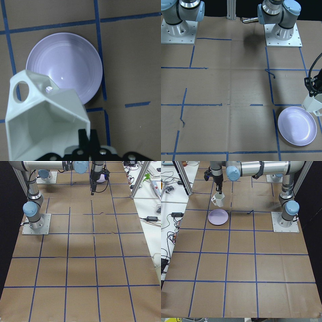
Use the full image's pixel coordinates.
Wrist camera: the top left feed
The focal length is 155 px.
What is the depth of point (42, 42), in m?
0.395
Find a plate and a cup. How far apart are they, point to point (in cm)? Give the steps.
Plate: at (69, 63), depth ≈ 41.9 cm
Cup: at (45, 124), depth ≈ 22.0 cm
Offset in the image plane ≈ 11.0 cm
Depth offset = 41.9 − 22.0 = 19.9 cm
Total distance = √(offset in the image plane² + depth offset²) = √(11.0² + 19.9²) = 22.7 cm
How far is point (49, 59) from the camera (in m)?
0.415
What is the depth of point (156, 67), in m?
0.430
